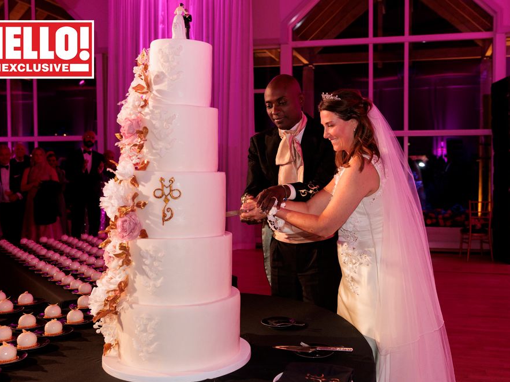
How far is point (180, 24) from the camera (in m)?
1.690
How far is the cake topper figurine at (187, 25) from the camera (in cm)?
178.2
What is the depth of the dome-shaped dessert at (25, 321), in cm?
201.4
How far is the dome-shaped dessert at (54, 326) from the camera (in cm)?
190.4
